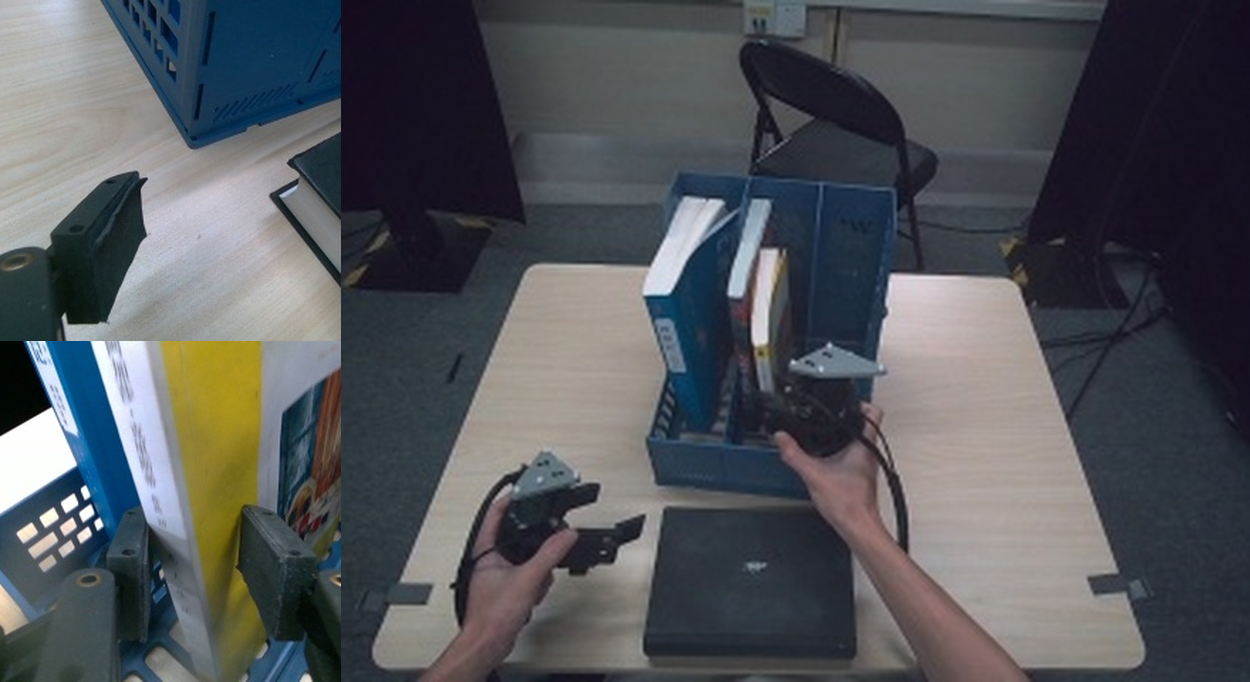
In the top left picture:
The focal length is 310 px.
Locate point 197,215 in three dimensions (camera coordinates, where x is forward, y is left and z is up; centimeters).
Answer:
(16.2, -1.5, -2.3)

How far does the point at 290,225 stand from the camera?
160 mm

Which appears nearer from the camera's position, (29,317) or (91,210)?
(29,317)

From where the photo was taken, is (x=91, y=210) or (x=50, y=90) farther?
(x=50, y=90)

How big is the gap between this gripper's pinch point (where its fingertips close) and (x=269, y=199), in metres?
0.07

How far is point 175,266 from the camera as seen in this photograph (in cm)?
14.8

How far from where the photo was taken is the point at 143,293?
0.14m

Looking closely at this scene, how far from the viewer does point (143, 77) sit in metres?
0.21

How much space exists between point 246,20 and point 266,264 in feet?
0.37

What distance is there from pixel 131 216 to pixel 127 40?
0.18m

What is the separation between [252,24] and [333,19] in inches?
2.13

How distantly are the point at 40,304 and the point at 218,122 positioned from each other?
0.14 meters

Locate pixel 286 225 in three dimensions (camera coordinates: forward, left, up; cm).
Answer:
(16.0, -6.3, -3.0)

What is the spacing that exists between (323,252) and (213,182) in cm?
6.9

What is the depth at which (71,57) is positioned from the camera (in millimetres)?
221

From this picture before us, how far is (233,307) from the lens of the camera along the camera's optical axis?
138mm

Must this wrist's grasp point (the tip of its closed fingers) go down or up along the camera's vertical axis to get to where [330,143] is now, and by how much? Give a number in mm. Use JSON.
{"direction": "up", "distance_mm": 21}

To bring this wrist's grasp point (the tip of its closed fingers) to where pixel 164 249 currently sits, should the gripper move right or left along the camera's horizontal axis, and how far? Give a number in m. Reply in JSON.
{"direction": "left", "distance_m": 0.030}

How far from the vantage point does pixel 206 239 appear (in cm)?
15.5

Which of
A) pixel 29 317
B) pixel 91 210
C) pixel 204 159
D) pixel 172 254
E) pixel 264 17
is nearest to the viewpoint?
pixel 29 317

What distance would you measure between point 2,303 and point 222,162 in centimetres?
13.9

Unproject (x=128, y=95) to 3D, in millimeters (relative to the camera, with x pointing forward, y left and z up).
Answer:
(205, 26, 48)

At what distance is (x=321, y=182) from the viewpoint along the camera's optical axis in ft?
0.42

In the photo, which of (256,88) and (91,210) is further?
(256,88)

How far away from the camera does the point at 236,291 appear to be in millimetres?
142

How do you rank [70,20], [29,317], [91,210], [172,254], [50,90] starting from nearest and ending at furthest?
1. [29,317]
2. [91,210]
3. [172,254]
4. [50,90]
5. [70,20]

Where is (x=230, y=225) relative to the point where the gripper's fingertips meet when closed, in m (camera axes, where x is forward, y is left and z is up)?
(0.049, -0.005, -0.021)
